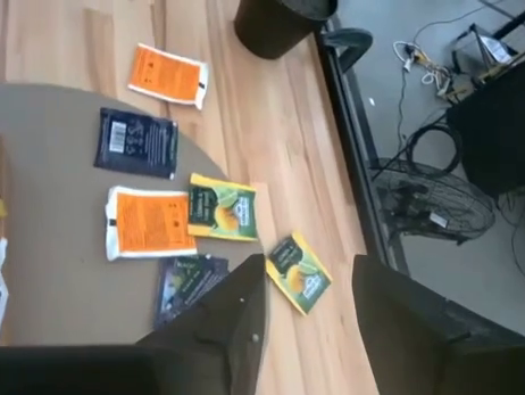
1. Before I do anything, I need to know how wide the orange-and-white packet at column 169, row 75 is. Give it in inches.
3.2 inches.
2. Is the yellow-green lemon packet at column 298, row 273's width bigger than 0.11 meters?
Nope.
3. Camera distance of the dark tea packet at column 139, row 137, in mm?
364 millimeters.
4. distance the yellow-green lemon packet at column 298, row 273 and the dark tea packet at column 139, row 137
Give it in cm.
21.9 centimeters.
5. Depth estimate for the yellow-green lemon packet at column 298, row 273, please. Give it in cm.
40.8 centimeters.
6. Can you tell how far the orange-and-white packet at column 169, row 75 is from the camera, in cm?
40.9 centimeters.
